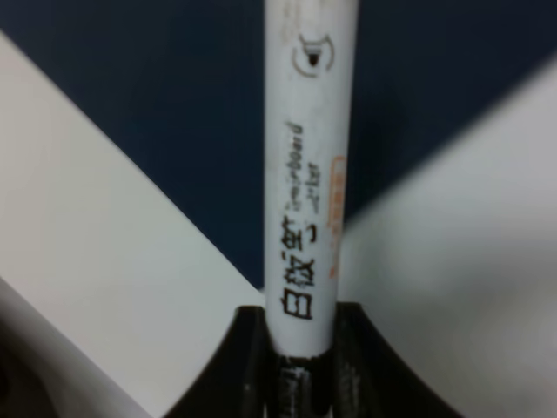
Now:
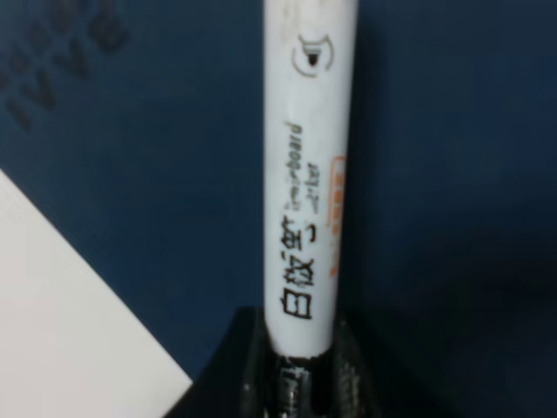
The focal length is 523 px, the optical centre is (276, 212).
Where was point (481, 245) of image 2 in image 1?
out of view
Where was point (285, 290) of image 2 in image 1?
moved
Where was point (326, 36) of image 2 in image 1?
moved
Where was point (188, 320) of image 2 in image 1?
[92, 78]
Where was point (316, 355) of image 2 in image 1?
moved
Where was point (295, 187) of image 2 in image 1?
moved
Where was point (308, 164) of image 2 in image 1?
moved
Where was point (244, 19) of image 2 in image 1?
out of view
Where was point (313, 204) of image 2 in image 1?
moved
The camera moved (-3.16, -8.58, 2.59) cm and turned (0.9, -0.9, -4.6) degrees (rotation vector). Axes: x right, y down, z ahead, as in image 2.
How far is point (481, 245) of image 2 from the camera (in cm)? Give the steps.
Same point in image 1: out of view, so can't triangulate
Estimated depth ≈ 14.5 cm
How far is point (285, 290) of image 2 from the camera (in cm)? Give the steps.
Same point in image 1: it moved, so can't triangulate
Estimated depth ≈ 9.9 cm
